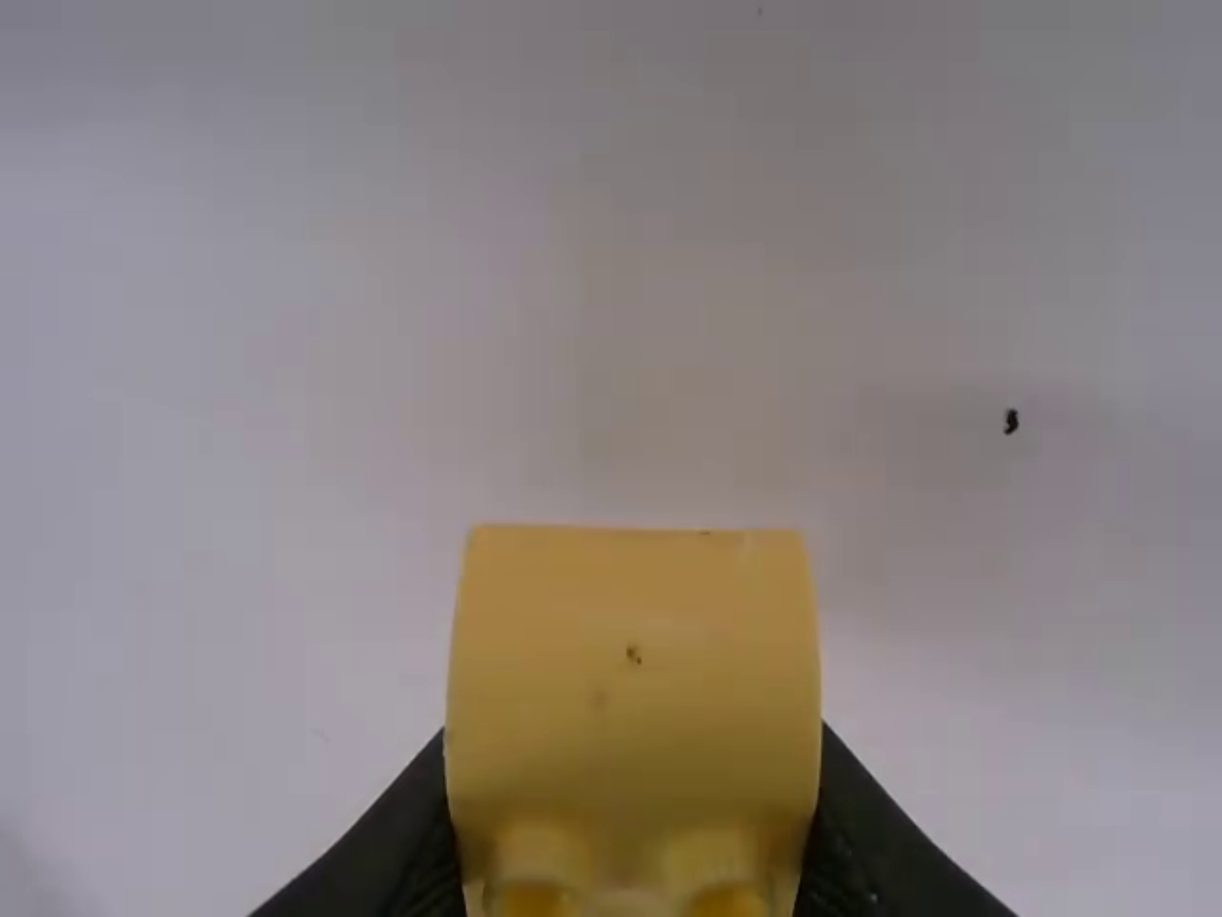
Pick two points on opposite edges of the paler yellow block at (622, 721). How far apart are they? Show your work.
Physical size ≈ 3.4 cm
Endpoints: (447, 721), (820, 721)
Size in pixels = 820 - 447 = 373 px
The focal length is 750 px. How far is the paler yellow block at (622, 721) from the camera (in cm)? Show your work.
Depth = focal length × physical size / size in pixels = 750 × 3.4 / 373 = 6.8 cm
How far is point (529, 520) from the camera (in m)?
0.131
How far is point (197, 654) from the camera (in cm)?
15.9
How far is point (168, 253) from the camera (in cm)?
11.3
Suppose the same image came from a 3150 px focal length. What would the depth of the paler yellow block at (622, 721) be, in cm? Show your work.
Depth = focal length × physical size / size in pixels = 3150 × 3.4 / 373 = 28.7 cm
